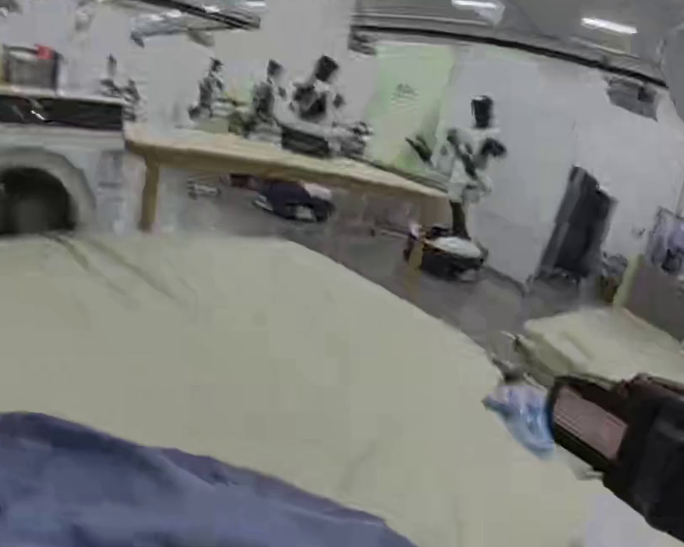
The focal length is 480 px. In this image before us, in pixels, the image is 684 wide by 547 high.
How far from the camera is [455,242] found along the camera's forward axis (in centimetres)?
407.6

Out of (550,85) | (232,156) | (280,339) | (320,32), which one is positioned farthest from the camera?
(320,32)

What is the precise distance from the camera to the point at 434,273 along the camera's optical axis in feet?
13.824

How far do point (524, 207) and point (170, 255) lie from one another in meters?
4.611

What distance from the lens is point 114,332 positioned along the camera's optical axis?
548mm

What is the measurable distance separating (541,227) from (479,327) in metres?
1.993

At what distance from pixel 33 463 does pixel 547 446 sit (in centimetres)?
66.4

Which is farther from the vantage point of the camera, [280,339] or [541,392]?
[541,392]

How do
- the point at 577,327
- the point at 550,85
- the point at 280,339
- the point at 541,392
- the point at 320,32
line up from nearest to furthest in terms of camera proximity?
the point at 280,339
the point at 541,392
the point at 577,327
the point at 550,85
the point at 320,32

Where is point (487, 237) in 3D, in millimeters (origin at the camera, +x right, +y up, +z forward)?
(1534, 391, 5041)

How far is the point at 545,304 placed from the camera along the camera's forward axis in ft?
15.677

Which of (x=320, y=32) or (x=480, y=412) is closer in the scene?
(x=480, y=412)

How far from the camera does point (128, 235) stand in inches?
36.36

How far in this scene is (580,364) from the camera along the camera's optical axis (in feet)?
5.059

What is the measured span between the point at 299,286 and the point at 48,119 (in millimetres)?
776

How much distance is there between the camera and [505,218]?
4966mm

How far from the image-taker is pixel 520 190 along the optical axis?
488.5 cm

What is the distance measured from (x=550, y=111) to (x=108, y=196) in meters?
4.808

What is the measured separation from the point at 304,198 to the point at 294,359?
393.1 cm

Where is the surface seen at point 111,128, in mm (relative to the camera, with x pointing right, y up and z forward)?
(-599, 417, 1185)

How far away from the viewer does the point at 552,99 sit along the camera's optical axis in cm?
480.6

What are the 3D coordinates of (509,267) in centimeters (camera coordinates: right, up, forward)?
(174.8, 9.1, 496.0)

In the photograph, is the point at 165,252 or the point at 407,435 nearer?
the point at 407,435
